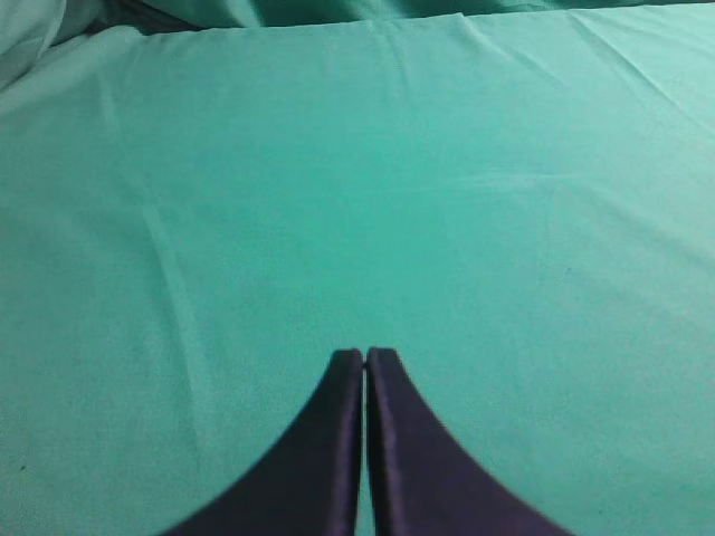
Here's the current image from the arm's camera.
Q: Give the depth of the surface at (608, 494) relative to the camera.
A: ~0.229 meters
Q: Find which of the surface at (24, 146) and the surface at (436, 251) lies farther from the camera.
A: The surface at (24, 146)
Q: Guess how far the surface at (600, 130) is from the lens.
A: ~0.435 meters
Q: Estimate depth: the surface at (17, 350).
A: ~0.298 meters
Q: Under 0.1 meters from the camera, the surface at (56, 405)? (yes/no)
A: No
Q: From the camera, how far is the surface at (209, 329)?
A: ~0.301 meters
